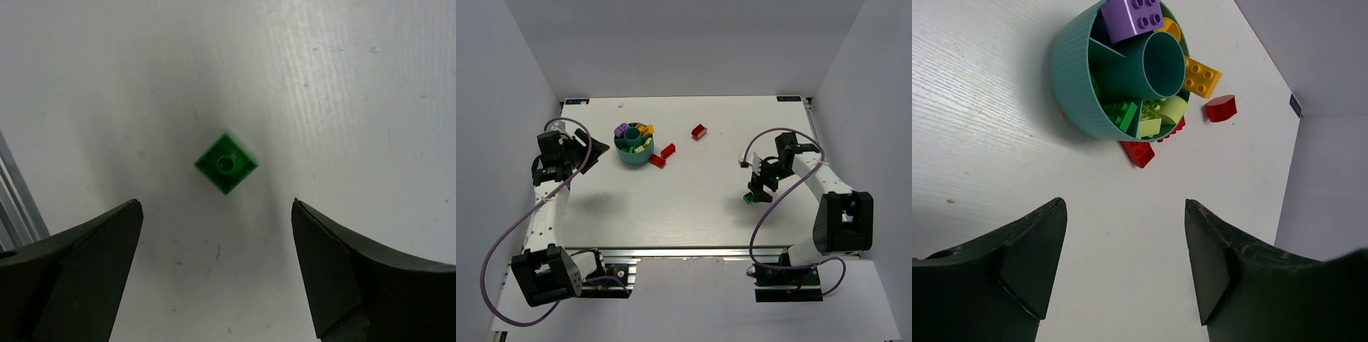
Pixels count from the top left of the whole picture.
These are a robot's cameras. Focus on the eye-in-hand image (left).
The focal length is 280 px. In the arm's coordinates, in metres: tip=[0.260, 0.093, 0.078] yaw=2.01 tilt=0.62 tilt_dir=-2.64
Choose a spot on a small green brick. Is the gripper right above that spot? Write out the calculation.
Small green brick: pixel (226, 163)
Where the gripper would land: (222, 180)
Offset right in the image ≈ 0.003 m
Offset up in the image ≈ 0.013 m
Image right, in the arm's axes = (cos(yaw), sin(yaw)) = (cos(2.01), sin(2.01)) = (-0.425, 0.905)
Image up, in the arm's axes = (-sin(yaw), cos(yaw)) = (-0.905, -0.425)
Move = offset right × image right + offset up × image up = 0.003 × (-0.425, 0.905) + 0.013 × (-0.905, -0.425) = (-0.013, -0.003) m
Target = tip + move = (0.260, 0.093) + (-0.013, -0.003) = (0.247, 0.090) m
Distance to move = √((-0.013)² + (-0.003)²) = 0.013 m
Lined up (within 0.02 m)? 0.013 < 0.02, so yes
